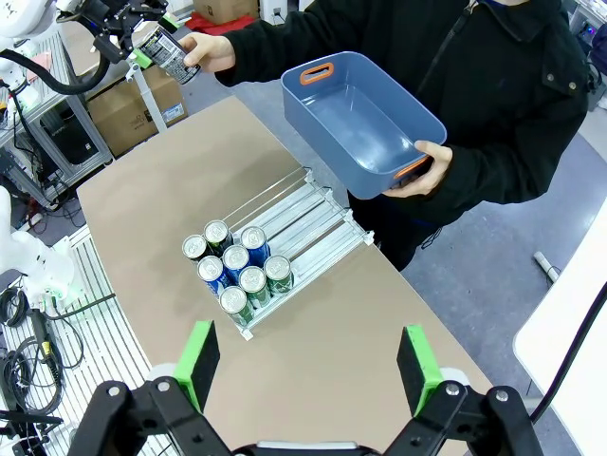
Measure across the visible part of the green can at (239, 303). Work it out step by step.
Physical size ≈ 4.8 cm
Edge pixels: (229, 314), (247, 296)
Apparent size = √((247 - 229)² + (314 - 296)²) = 25 px
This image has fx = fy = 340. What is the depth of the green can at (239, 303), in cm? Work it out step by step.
Depth = focal length · physical size / apparent size = 340 · 4.8 / 25 = 65.3 cm
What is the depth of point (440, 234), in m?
1.83
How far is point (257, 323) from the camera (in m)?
0.74
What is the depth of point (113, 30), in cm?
39.8
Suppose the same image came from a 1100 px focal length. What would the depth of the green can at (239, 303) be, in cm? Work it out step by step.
Depth = focal length · physical size / apparent size = 1100 · 4.8 / 25 = 211.2 cm
